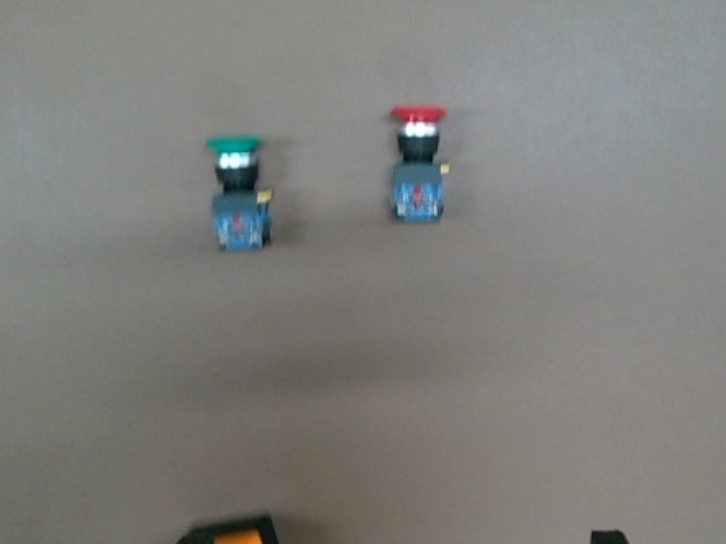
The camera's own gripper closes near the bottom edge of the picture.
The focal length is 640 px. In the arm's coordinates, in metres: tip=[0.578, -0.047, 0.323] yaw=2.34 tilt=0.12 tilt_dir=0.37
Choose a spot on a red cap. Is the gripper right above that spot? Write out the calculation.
Red cap: pixel (412, 113)
Spot straight below the gripper: (448, 292)
Offset right in the picture ≈ -0.024 m
Offset up in the picture ≈ 0.130 m
Picture right, in the arm's axes = (cos(yaw), sin(yaw)) = (cos(2.34), sin(2.34)) = (-0.696, 0.718)
Picture up, in the arm's axes = (-sin(yaw), cos(yaw)) = (-0.718, -0.696)
Move = offset right × picture right + offset up × picture up = -0.024 × (-0.696, 0.718) + 0.130 × (-0.718, -0.696) = (-0.077, -0.108) m
New position = tip + move = (0.578, -0.047) + (-0.077, -0.108) = (0.501, -0.155) m
Length of the move = √((-0.077)² + (-0.108)²) = 0.133 m
Lined up (within 0.02 m)? 0.133 ≥ 0.02, so no
